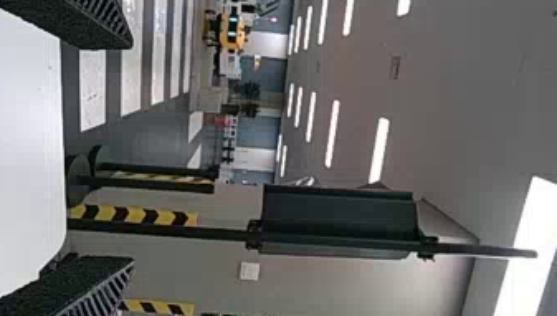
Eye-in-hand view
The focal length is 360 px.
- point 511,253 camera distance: 1645 mm
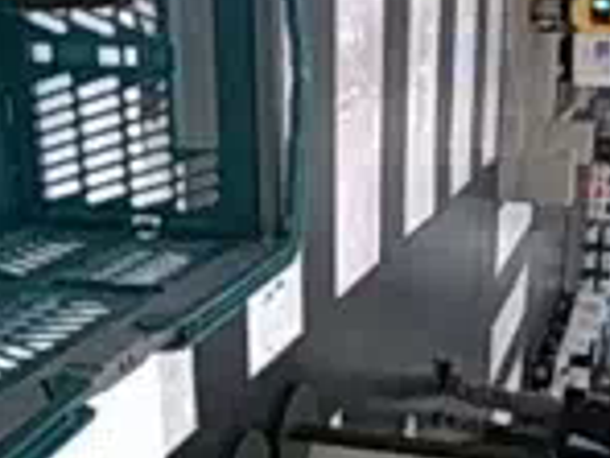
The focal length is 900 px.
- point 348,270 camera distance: 3440 mm
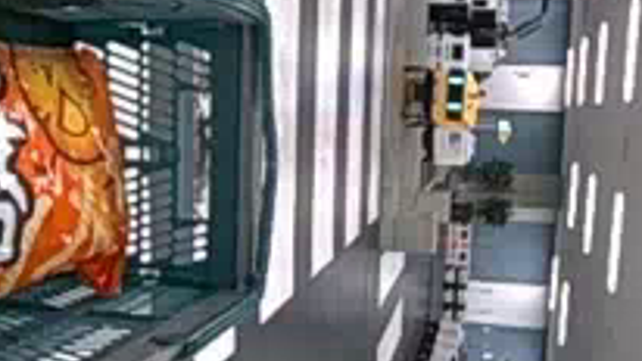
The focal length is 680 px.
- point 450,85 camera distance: 6936 mm
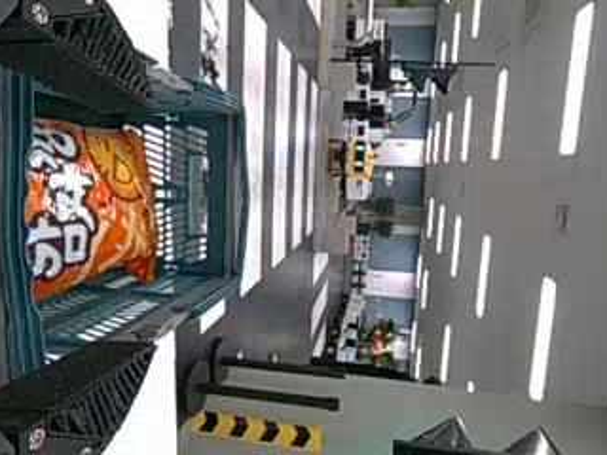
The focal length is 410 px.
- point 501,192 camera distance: 5612 mm
